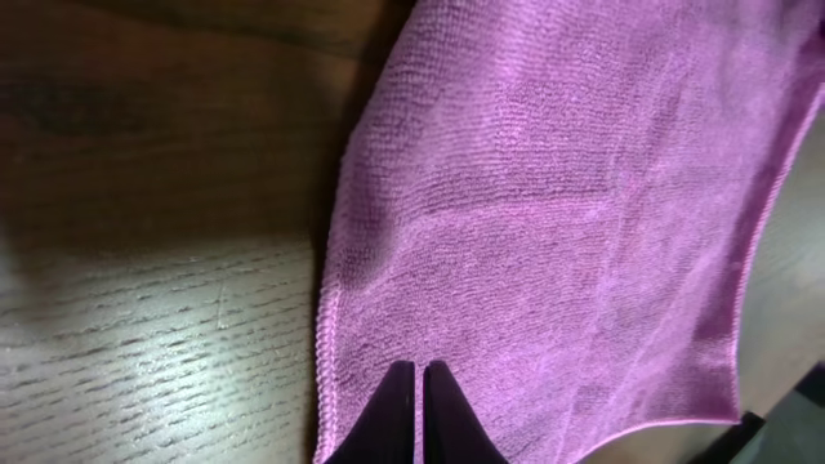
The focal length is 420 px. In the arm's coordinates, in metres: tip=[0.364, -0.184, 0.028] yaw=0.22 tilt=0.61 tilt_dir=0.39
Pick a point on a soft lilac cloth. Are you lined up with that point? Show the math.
Soft lilac cloth: pixel (574, 142)
Where the gripper would land if lowered straight down: (348, 317)
Gap right in the image ≈ 0.090 m
Gap up in the image ≈ 0.042 m
Image right, in the arm's axes = (cos(yaw), sin(yaw)) = (cos(0.22), sin(0.22)) = (0.976, 0.218)
Image up, in the arm's axes = (-sin(yaw), cos(yaw)) = (-0.218, 0.976)
Move = gap right * image right + gap up * image up = 0.090 * (0.976, 0.218) + 0.042 * (-0.218, 0.976) = (0.079, 0.061) m
New position = tip + move = (0.364, -0.184) + (0.079, 0.061) = (0.443, -0.123) m
Distance to move = sqrt(0.079^2 + 0.061^2) = 0.100 m
Lined up (within 0.02 m)? 0.100 >= 0.02, so no
